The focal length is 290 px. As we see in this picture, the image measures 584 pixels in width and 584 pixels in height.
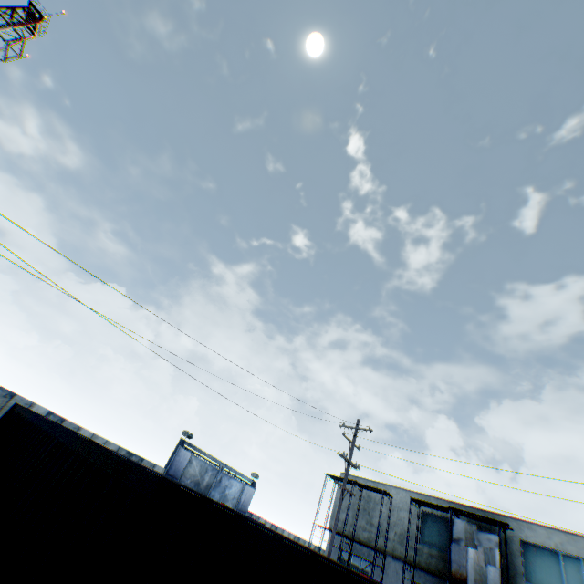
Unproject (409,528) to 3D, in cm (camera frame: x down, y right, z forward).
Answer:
(1885, 934, 2325)

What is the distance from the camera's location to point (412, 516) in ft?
84.2

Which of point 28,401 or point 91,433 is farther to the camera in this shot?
point 91,433

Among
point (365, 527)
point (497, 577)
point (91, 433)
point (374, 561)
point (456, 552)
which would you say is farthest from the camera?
point (365, 527)

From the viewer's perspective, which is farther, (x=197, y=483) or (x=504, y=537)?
(x=197, y=483)

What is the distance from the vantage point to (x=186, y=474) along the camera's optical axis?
28.0m

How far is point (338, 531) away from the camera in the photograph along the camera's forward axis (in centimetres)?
2588

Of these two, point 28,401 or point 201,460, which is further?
point 201,460

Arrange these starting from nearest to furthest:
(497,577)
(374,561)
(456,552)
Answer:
(497,577) → (456,552) → (374,561)

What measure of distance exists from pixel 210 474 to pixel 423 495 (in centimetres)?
2047

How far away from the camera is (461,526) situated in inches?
847

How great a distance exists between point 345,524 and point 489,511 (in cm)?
1273

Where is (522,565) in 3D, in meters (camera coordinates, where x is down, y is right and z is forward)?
(19.08, 16.09, 20.39)

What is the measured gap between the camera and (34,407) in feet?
68.3

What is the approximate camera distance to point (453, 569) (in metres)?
20.2

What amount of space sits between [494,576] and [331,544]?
13.0 metres

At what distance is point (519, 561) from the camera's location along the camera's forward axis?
20.5 m

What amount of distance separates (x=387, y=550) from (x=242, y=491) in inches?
605

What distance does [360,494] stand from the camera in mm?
29266

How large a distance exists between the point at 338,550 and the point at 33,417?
103ft

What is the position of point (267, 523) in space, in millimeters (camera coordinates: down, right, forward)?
(27108, -2834, 34219)

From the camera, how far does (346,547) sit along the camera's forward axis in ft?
88.7

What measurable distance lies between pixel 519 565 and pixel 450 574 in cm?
494
